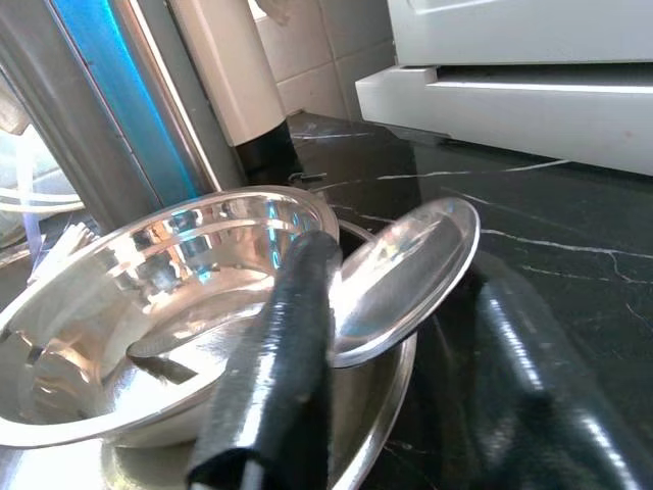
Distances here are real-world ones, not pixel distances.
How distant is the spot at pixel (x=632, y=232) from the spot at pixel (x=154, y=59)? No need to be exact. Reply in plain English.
The spot at pixel (x=154, y=59) and the spot at pixel (x=632, y=232) sit about 277 mm from each other.
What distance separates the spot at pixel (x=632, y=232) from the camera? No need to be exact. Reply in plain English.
The spot at pixel (x=632, y=232) is at a depth of 195 mm.
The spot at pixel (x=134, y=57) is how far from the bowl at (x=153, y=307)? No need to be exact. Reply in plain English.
A straight line from the bowl at (x=153, y=307) to the spot at pixel (x=134, y=57) would be 149 mm long.
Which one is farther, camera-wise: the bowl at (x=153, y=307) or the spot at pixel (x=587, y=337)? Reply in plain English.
From the camera's viewpoint, the farther of the bowl at (x=153, y=307) and the spot at pixel (x=587, y=337) is the bowl at (x=153, y=307).
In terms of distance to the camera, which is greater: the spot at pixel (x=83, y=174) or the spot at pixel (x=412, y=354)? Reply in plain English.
Given the spot at pixel (x=83, y=174) and the spot at pixel (x=412, y=354), the farther one from the lens is the spot at pixel (x=83, y=174).
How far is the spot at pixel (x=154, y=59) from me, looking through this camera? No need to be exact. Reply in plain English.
The distance from the camera to the spot at pixel (x=154, y=59) is 244 mm.
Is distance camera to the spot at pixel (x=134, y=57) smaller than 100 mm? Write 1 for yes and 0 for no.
0
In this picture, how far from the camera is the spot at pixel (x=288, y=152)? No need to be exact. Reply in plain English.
The z-distance from the camera to the spot at pixel (x=288, y=152) is 449 mm.
